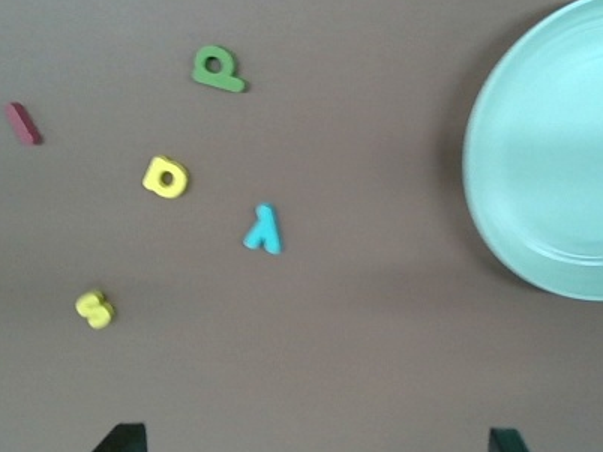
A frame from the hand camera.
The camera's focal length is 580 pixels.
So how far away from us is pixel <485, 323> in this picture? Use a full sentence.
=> Looking through the camera, pixel <485, 323> is about 41.7cm away.
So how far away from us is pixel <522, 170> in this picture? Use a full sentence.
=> Looking through the camera, pixel <522, 170> is about 37.1cm away.
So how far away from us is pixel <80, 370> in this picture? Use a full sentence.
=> Looking through the camera, pixel <80, 370> is about 46.4cm away.
